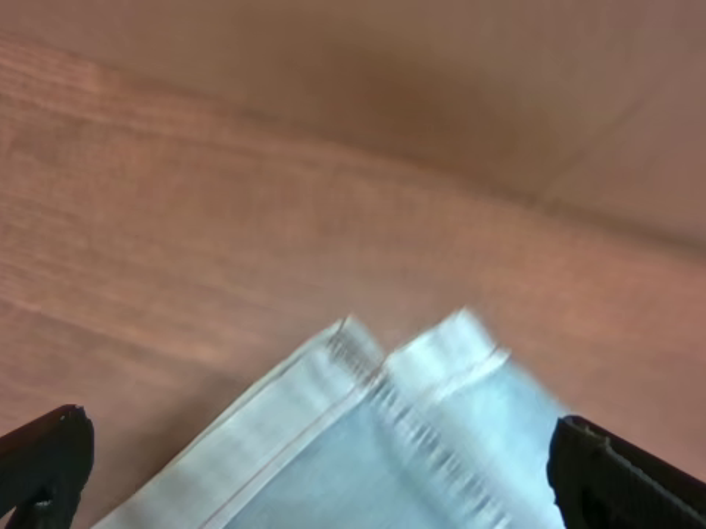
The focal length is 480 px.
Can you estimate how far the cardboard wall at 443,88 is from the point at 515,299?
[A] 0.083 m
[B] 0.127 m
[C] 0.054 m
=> [B] 0.127 m
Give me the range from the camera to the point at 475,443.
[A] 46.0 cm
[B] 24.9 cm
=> [B] 24.9 cm
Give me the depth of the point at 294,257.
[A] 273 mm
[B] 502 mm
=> [A] 273 mm
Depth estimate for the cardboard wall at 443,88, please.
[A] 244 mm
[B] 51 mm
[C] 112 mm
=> [A] 244 mm
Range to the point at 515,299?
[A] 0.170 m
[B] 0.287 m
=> [B] 0.287 m
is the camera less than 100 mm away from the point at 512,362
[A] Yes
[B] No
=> [B] No
